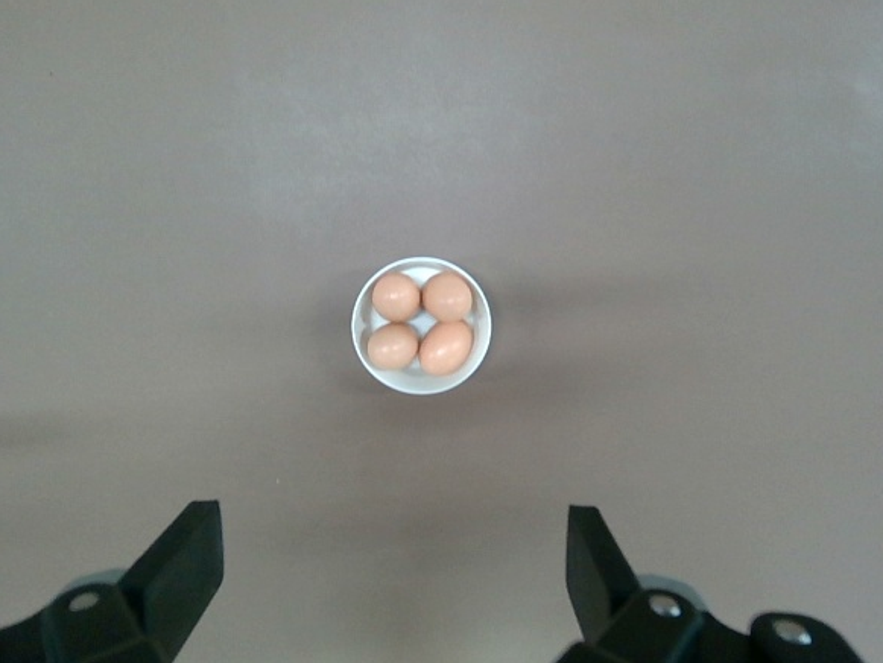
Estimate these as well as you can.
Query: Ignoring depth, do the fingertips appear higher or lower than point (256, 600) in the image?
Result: The fingertips are higher in the image.
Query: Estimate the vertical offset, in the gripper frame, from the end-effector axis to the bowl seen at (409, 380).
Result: Go 1.9 in down.
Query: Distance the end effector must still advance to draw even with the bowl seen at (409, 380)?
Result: The bowl seen at (409, 380): 13.8 in.
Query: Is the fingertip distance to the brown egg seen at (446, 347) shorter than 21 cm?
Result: no
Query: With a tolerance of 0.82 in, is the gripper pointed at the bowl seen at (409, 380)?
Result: no
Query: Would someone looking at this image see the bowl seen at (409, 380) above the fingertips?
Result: Yes.
